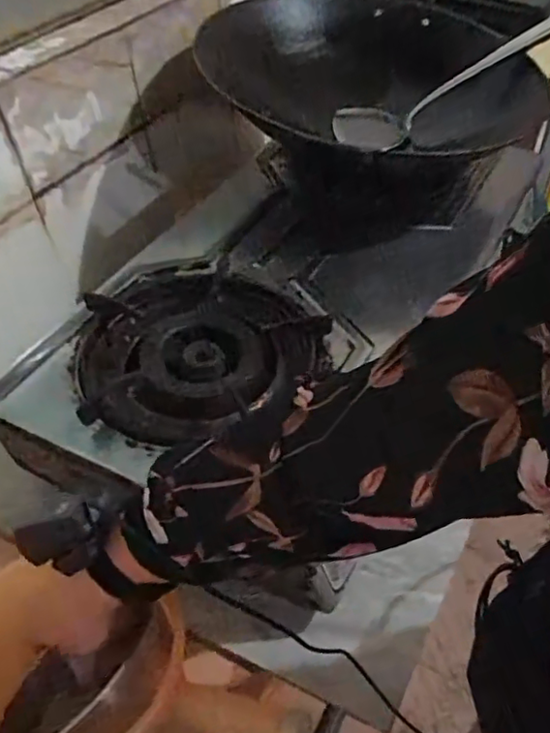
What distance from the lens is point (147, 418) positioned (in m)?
0.56

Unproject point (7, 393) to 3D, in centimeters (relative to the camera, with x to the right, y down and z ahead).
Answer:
(-24.0, 3.0, 58.9)

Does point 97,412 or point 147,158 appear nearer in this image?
point 97,412

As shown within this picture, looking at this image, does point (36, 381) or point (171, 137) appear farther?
point (171, 137)

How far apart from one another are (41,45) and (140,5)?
0.15m

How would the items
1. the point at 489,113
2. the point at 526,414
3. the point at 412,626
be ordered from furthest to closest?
1. the point at 489,113
2. the point at 412,626
3. the point at 526,414

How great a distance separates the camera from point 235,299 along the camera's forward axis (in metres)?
0.66

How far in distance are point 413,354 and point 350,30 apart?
733 mm

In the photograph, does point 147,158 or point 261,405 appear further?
point 147,158

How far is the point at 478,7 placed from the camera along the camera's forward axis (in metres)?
0.90

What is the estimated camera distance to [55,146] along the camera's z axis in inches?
28.59

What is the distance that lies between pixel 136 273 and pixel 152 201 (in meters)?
0.25

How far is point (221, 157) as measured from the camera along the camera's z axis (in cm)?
97.7

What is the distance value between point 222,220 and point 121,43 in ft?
0.70

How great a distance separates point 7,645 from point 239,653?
22.2 cm

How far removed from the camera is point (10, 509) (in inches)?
25.33

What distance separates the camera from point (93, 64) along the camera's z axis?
2.441 feet

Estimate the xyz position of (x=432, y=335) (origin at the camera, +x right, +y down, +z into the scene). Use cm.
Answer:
(6.9, -1.2, 25.6)

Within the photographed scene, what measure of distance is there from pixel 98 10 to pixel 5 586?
64.3 cm

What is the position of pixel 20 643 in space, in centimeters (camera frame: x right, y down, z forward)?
(-23.8, 26.5, 57.8)

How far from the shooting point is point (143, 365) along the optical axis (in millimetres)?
604

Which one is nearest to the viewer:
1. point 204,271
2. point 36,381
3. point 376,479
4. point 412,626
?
point 376,479

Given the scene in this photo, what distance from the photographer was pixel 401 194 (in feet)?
2.53
